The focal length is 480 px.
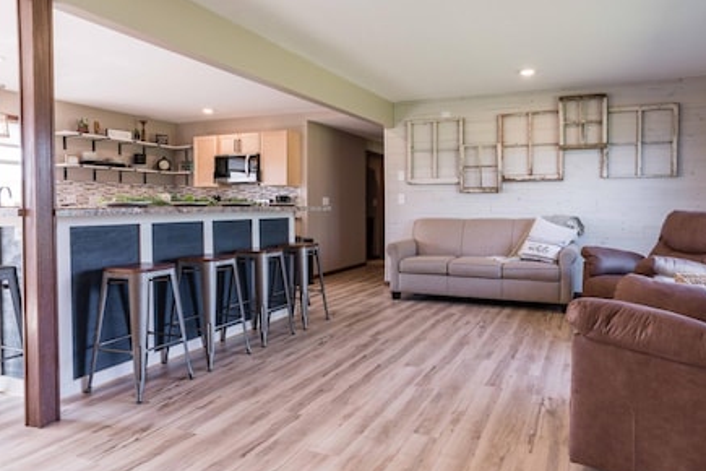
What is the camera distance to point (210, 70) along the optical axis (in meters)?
4.59

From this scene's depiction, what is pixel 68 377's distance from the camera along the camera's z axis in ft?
8.94

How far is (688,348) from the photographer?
1.45 m

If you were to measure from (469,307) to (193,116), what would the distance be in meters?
4.84

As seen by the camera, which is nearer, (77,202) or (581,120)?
(581,120)

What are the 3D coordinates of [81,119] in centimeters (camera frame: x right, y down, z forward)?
(-342, -149, 629)

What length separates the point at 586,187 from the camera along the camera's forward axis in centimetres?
509

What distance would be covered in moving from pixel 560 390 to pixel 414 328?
1.51 meters

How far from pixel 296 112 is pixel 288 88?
105 inches

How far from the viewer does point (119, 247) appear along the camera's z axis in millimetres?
2969

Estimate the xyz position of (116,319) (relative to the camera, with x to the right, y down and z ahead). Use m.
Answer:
(-1.40, 0.49, 2.99)

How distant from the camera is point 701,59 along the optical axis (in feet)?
13.0

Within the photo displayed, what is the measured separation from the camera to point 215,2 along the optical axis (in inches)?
121

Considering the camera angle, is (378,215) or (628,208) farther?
(378,215)

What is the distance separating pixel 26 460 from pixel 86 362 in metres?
0.77

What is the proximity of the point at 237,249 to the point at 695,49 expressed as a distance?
4.16m

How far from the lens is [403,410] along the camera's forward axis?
7.99 feet

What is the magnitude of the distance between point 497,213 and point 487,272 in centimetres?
116

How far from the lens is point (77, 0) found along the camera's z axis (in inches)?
94.7

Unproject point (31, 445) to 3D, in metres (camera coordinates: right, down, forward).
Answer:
(-1.37, 0.90, 2.21)

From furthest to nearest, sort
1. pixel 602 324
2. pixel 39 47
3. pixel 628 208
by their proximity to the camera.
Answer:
pixel 628 208 → pixel 39 47 → pixel 602 324

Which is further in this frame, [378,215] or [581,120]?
[378,215]

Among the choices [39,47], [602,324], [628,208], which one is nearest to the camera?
[602,324]
